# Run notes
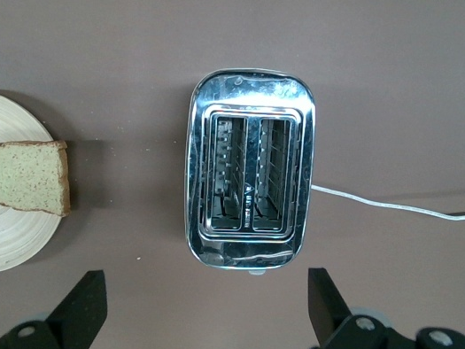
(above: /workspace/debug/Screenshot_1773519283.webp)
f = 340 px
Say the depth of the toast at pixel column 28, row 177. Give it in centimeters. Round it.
about 53 centimeters
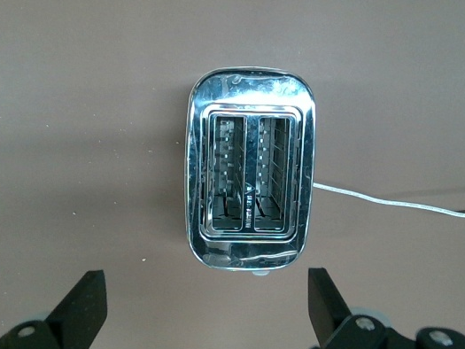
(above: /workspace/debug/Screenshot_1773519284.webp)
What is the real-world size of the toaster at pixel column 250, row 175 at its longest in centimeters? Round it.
about 25 centimeters
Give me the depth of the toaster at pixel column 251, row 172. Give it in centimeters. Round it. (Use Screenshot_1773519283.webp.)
about 42 centimeters
